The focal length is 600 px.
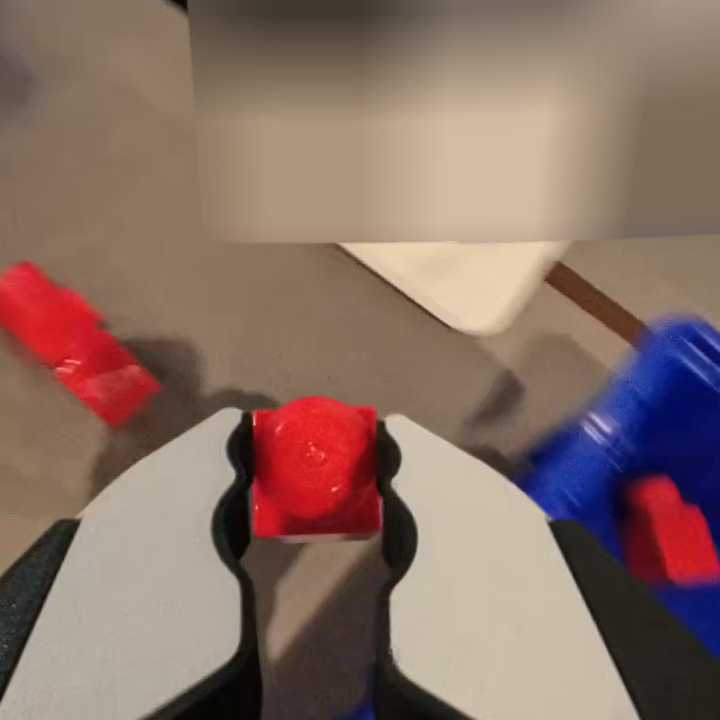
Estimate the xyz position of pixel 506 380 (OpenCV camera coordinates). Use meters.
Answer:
(0.088, 0.017, 0.376)

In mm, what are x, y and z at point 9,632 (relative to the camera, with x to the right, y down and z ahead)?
(-44, 34, 66)

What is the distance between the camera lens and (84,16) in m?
0.415

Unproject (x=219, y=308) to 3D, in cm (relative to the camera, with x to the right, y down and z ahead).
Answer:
(-8.3, -2.7, 35.1)

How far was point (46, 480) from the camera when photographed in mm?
287

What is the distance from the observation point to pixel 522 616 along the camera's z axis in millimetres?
74

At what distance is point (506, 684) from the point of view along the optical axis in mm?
64

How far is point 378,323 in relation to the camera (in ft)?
1.222

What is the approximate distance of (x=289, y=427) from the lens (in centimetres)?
12.1

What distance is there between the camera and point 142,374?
11.37 inches

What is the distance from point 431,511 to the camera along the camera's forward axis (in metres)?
0.094

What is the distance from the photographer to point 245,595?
74mm
